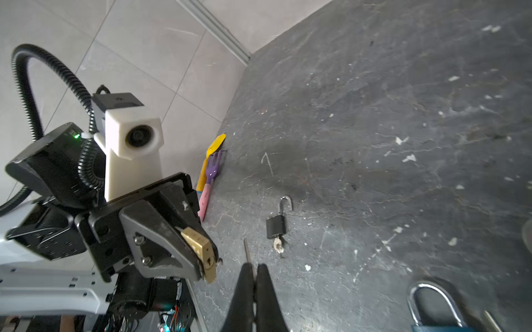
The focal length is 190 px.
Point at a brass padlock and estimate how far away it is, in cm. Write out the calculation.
Position in the image: (201, 248)
Edge pixels: (189, 227), (216, 275)
Size in pixels = sqrt((216 - 189)**2 + (275 - 227)**2) = 55 px
Real size ~ 4.0 cm
Distance from the camera = focal length * real size / size in pixels = 190 * 4.0 / 55 = 13.8 cm
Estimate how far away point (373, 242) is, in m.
0.197
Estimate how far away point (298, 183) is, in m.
0.306
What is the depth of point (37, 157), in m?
0.164
